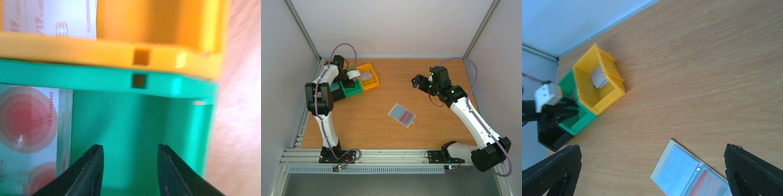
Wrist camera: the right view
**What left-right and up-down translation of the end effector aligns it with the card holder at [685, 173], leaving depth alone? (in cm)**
Shift it 6.8 centimetres right and 20.9 centimetres down.

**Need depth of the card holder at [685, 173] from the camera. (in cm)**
The card holder at [685, 173] sits about 32.4 centimetres away.

